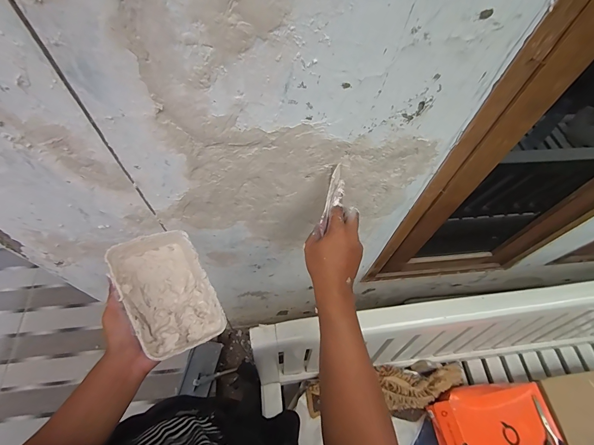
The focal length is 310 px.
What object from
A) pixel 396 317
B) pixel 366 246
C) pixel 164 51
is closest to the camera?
pixel 164 51

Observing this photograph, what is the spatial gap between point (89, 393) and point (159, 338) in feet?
0.317

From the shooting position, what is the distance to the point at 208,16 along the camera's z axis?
26.8cm

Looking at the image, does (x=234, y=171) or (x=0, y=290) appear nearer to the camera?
(x=234, y=171)

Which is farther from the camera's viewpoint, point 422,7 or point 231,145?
point 231,145

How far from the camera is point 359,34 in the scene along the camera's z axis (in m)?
0.298

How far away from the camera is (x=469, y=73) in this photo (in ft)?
1.145

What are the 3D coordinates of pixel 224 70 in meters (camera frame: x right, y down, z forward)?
(-0.073, -0.154, 0.314)

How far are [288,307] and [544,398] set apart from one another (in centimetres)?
83.1

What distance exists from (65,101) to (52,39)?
0.223ft

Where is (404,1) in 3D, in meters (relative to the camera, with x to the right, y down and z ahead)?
(0.096, -0.197, 0.276)

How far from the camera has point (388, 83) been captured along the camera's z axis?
35.0cm

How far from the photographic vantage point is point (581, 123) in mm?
1715

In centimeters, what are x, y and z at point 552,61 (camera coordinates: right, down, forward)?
(29.6, -18.6, 36.0)

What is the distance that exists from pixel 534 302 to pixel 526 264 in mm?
459

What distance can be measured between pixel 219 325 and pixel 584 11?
22.14 inches

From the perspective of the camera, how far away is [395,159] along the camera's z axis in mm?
472

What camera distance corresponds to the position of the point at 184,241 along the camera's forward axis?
0.481 meters

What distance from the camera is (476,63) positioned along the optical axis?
339 millimetres

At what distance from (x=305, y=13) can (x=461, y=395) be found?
1039 mm

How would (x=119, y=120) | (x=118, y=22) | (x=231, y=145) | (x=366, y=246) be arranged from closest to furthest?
(x=118, y=22)
(x=119, y=120)
(x=231, y=145)
(x=366, y=246)

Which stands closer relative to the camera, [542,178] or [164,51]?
[164,51]

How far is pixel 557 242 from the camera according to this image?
900 millimetres
